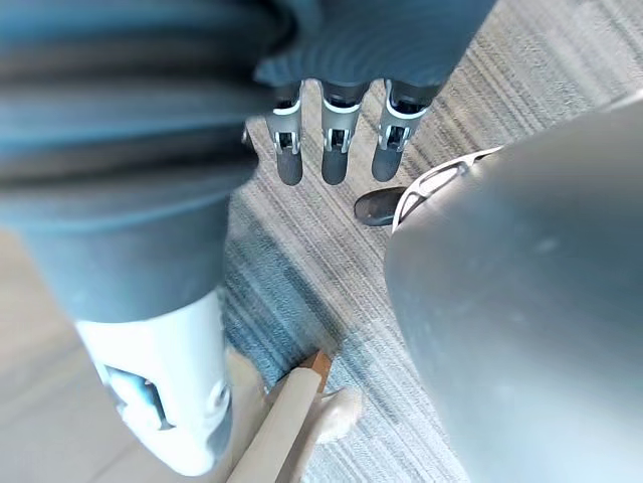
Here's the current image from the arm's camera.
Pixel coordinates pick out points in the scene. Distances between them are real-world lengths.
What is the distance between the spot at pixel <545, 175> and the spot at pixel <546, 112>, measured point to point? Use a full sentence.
A straight line from the spot at pixel <545, 175> to the spot at pixel <546, 112> would be 0.558 metres long.
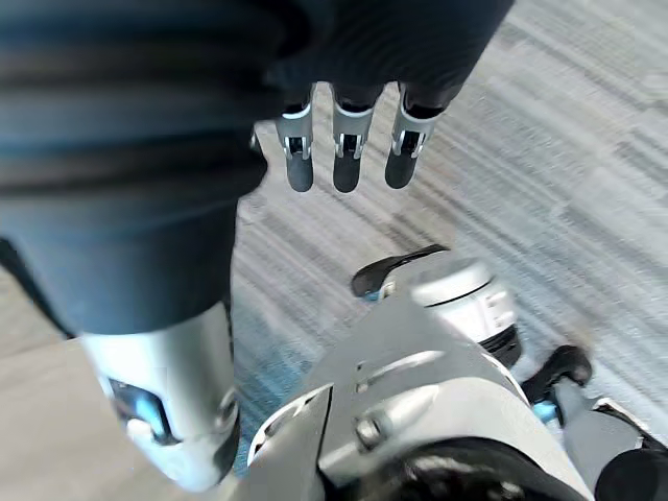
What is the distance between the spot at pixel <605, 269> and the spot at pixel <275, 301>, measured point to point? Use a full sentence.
A straight line from the spot at pixel <605, 269> to the spot at pixel <275, 301> would be 0.603 metres long.
